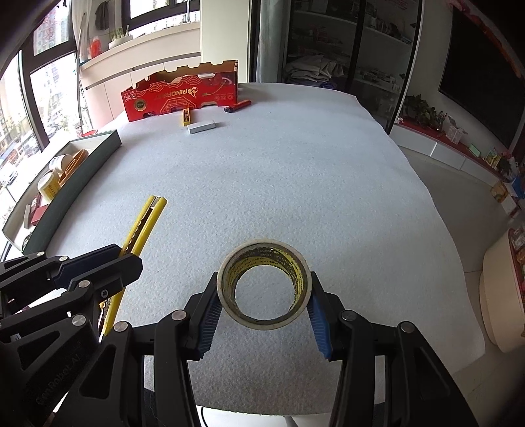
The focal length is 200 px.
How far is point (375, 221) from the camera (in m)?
0.213
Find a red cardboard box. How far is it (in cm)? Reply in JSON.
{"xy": [166, 92], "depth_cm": 35.3}
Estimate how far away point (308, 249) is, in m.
0.188
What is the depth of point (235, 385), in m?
0.111
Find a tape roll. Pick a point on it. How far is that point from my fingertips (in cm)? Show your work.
Where the fingertips would meet: at (266, 280), depth ≈ 12.9 cm
Tape roll: at (256, 252), depth ≈ 11.2 cm
Forward = object depth − fingertip depth = 11.2 − 12.9 = -1.7 cm
Right of the fingertips ≈ -0.6 cm
Down from the fingertips ≈ -2.1 cm
Total distance = √(forward² + right² + down²) = √((-1.7)² + (-0.6)² + (-2.1)²) = 2.8 cm
